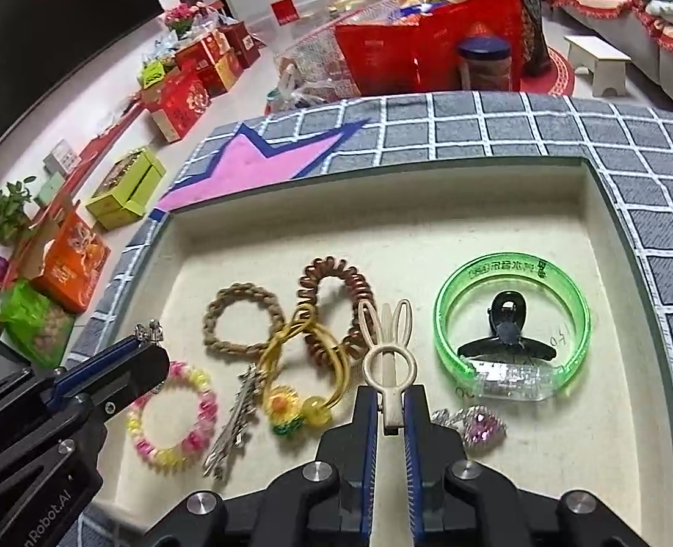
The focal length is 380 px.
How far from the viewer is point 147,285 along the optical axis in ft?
0.794

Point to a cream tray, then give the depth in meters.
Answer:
(610, 267), 0.153 meters

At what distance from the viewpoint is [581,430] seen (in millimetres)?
124

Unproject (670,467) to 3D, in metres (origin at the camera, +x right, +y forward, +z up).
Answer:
(0.119, 0.081, -0.069)

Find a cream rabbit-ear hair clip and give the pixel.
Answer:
(388,339)

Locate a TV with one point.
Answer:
(11, 40)

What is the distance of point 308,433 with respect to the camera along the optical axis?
0.536ft

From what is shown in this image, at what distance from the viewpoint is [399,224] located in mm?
224

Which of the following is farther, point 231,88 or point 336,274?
point 231,88

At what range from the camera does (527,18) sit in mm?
574

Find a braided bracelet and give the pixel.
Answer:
[241, 325]

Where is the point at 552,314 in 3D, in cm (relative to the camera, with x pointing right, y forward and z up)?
(10.4, 16.0, -1.8)

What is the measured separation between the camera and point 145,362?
0.146 m

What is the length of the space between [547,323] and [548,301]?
0.013m

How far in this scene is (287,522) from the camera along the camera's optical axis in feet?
0.193

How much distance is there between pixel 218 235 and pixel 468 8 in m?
0.586

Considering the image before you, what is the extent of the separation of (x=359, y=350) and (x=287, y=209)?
116 millimetres

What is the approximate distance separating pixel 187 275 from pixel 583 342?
9.99 inches

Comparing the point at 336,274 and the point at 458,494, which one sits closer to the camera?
the point at 458,494

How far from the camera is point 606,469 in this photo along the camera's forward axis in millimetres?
110

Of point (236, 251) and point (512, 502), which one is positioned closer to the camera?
point (512, 502)
